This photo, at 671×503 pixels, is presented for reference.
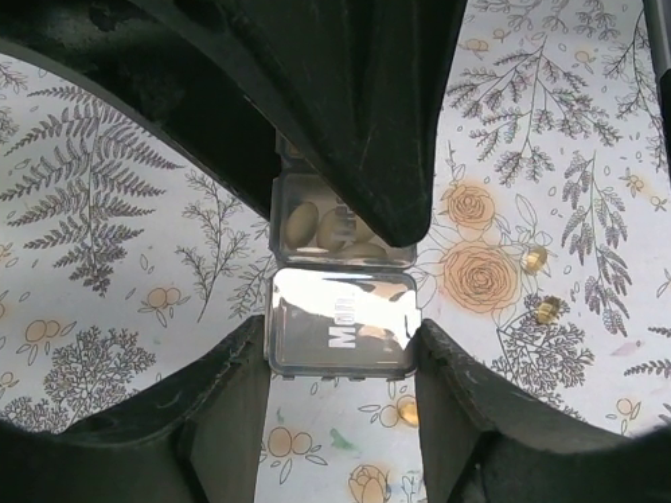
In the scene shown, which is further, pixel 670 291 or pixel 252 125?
pixel 670 291

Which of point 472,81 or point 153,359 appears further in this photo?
point 472,81

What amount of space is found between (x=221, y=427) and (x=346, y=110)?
0.212ft

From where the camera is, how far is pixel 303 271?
0.137 meters

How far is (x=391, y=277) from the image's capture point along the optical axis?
0.453ft

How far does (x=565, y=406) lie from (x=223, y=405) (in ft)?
0.665

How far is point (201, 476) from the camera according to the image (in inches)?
3.03

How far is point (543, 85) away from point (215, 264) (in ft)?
0.743

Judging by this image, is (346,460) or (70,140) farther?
(70,140)

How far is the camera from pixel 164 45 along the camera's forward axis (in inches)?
5.31

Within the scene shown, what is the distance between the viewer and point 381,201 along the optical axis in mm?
120

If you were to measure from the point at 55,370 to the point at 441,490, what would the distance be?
0.214m

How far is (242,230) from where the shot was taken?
281 millimetres

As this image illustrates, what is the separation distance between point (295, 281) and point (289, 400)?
0.124 m

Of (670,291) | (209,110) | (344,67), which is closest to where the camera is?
(344,67)

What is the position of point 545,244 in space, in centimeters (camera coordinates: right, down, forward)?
(11.2, -0.4, 27.7)

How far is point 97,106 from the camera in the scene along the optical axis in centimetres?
31.7

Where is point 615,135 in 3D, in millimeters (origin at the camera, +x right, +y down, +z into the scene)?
(166, -69, 308)

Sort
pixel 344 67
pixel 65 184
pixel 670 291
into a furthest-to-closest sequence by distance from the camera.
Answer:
pixel 65 184
pixel 670 291
pixel 344 67

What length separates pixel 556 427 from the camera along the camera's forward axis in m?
0.073

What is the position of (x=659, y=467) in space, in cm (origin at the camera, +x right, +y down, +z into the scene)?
(2.4, 1.6, 3.7)

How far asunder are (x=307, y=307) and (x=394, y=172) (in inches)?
1.61

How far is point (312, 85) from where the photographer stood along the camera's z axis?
9.7 centimetres
